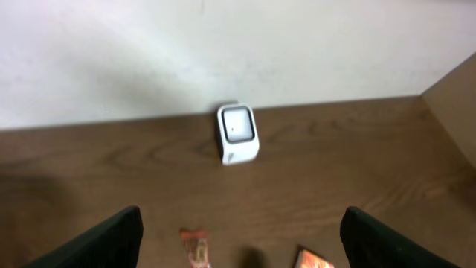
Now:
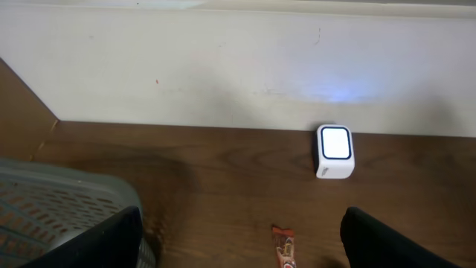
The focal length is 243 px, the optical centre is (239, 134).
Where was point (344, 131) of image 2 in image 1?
[245, 111]
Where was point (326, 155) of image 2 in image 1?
[230, 139]
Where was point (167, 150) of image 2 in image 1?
[22, 164]
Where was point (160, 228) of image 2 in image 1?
out of view
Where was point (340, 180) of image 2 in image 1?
[247, 163]
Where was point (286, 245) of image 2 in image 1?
[199, 249]
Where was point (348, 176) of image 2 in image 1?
[254, 156]
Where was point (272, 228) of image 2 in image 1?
[181, 233]
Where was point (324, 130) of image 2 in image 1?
[225, 113]
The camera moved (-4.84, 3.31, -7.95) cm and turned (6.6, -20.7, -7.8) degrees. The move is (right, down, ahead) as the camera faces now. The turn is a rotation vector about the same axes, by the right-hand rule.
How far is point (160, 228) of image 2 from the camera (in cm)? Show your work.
In image 1: out of view, so can't triangulate
Depth by eye ≈ 55.6 cm
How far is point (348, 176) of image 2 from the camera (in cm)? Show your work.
In image 1: (254, 156)
Lens distortion: small
With the camera's turn undone = (254, 156) rotated by (-6.6, 20.7, 7.8) degrees = (344, 197)
Parallax in y = 197 - 176 = 21 px
Pixels from centre = 197 - 134 = 63 px
Depth = (focal length · move down - pixels from centre · move ahead) / parallax = (243 · 3.31 - 63 · (-7.95)) / 21 = (804.33 - (-500.85)) / 21 = 1305.18 / 21 = 62.2 cm
